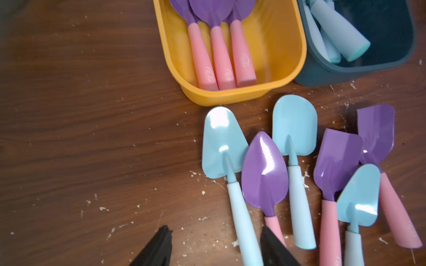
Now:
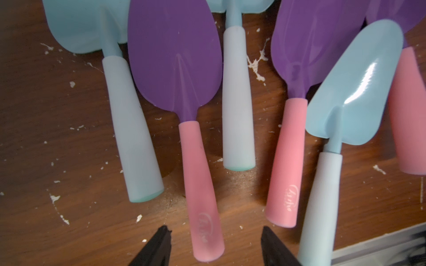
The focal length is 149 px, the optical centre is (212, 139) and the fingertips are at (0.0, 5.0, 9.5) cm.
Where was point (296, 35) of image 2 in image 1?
[325, 167]
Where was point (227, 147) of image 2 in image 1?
[297, 234]
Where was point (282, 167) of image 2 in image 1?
[328, 244]
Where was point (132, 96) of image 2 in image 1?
[243, 203]
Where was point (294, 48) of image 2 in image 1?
[325, 173]
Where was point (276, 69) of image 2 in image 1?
[315, 182]
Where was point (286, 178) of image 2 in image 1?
[332, 252]
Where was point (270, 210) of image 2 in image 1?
out of view
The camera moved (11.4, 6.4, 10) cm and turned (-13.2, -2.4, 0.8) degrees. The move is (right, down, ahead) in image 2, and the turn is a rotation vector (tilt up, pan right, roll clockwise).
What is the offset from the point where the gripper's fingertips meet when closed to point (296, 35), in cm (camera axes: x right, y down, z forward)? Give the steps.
In image 1: (325, 167)
Lens distortion: small, but non-square pixels can throw off triangulation
Estimated depth ≈ 12.2 cm
Right of the camera ≈ 6.9 cm
Down from the camera ≈ -8.0 cm
Offset = (right, down, depth) − fingertips = (6.9, -8.0, 12.2) − (0.0, 5.0, 9.5) = (6.9, -13.0, 2.7) cm
Between the fingers? no
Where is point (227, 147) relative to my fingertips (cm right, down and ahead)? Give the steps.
In image 1: (297, 234)
Lens distortion: small
Corrected for the turn = (297, 234) rotated by (13.2, 2.4, -0.8) degrees = (297, 192)
Disparity in x = 297 − 227 = 70 px
Pixels from centre = 297 − 212 = 85 px
Depth = (focal length × move right − pixels from centre × move ahead) ÷ disparity = (149 × 11.4 − 85 × 10) ÷ 70 = (1698.6 − 850) ÷ 70 = 848.6 ÷ 70 = 12.1 cm
Right of the camera = (x − centre x) × depth ÷ focal length = (227 − 212) × 12.1 ÷ 149 = 1.2 cm
Down from the camera = (y − centre y) × depth ÷ focal length = (147 − 139) × 12.1 ÷ 149 = 0.6 cm
Offset = (right, down, depth) − fingertips = (1.2, 0.6, 12.1) − (0.0, 5.0, 9.5) = (1.2, -4.4, 2.6) cm
Between the fingers? no
